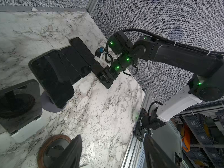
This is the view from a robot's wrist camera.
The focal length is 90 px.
left/right shift for the white stand at <17, 134>: left: 0.242 meters
remaining stroke from fingertips to the white stand at <17, 134>: 0.106 meters
